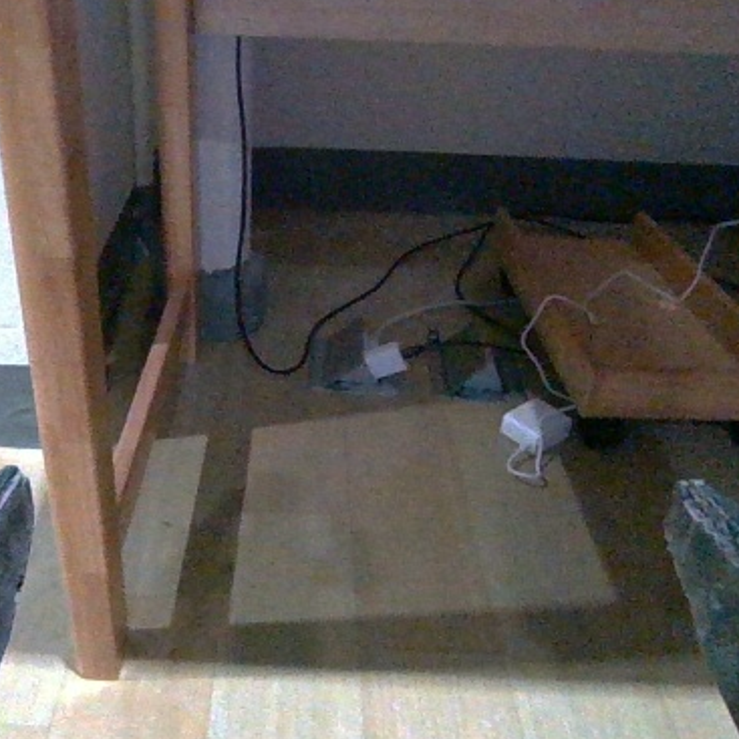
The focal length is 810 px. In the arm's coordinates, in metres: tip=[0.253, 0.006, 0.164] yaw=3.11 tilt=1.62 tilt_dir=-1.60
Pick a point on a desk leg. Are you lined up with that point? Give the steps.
Desk leg: at (47, 244)
Where the gripper would land, going straight down: below the picture
Error right in the picture ≈ -0.132 m
Error up in the picture ≈ 0.336 m
Picture right, in the arm's axes = (cos(yaw), sin(yaw)) = (cos(3.11), sin(3.11)) = (-1.000, 0.032)
Picture up, in the arm's axes = (-sin(yaw), cos(yaw)) = (-0.032, -1.000)
Move = error right * picture right + error up * picture up = -0.132 * (-1.000, 0.032) + 0.336 * (-0.032, -1.000) = (0.121, -0.340) m
Goal = tip + move = (0.253, 0.006) + (0.121, -0.340) = (0.374, -0.334) m
Length of the move = sqrt(0.121^2 + (-0.340)^2) = 0.361 m
Lined up (within 0.02 m)? 0.361 >= 0.02, so no
